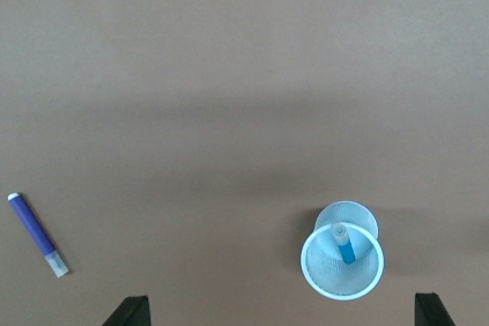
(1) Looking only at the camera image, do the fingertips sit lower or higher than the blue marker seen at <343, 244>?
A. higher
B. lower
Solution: B
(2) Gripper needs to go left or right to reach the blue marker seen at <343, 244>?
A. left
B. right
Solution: B
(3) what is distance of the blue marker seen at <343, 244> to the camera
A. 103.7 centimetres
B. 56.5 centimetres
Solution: B
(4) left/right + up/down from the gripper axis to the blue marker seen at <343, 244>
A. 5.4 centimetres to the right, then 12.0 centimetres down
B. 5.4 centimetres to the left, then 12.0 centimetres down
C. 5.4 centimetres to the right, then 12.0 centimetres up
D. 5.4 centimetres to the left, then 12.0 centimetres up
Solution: A
